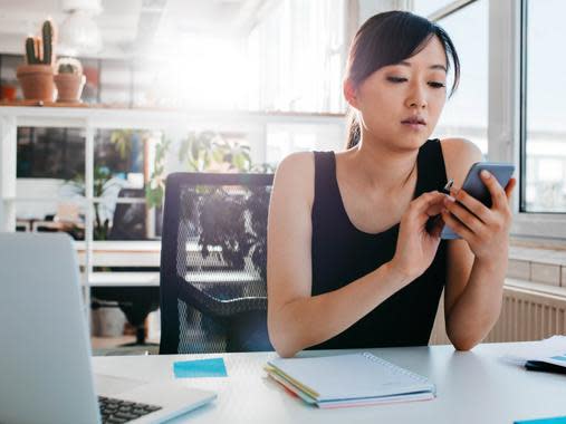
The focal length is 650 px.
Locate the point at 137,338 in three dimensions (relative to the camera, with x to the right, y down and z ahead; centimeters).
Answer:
(-82, 72, 367)

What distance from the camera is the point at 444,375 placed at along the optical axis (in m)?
1.01

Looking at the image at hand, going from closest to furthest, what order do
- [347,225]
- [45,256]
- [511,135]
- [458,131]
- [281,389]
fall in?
[45,256] → [281,389] → [347,225] → [511,135] → [458,131]

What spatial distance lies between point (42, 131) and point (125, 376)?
9.56m

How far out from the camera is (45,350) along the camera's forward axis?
648 millimetres

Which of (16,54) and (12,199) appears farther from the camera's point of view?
(16,54)

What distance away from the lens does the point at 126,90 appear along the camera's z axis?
404 inches

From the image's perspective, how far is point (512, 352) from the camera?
3.79 feet

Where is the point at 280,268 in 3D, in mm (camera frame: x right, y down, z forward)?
(-5, 107, 1240)

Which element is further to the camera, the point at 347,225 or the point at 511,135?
the point at 511,135

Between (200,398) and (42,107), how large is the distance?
2.43m

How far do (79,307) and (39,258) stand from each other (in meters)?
0.06

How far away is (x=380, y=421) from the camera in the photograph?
0.79 metres

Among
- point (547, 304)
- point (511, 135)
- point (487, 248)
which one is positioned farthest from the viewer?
point (511, 135)

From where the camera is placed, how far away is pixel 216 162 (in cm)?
315

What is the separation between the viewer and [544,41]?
2238 mm

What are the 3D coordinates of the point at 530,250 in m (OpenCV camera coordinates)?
(0.81, 0.13, 2.18)

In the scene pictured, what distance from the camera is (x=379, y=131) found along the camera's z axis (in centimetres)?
127

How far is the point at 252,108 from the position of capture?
24.3 ft

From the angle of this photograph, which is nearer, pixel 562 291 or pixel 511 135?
pixel 562 291

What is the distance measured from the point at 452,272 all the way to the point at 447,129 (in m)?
1.65

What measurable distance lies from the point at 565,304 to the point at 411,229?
856 millimetres

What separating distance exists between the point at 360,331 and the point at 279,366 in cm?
48
